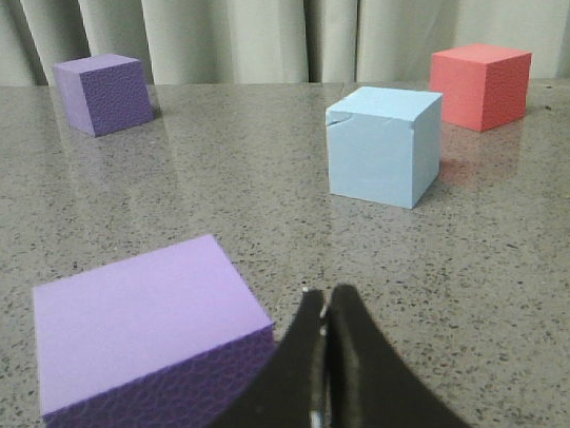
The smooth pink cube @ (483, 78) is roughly 8 centimeters across.
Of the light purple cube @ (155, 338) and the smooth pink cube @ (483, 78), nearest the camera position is the light purple cube.
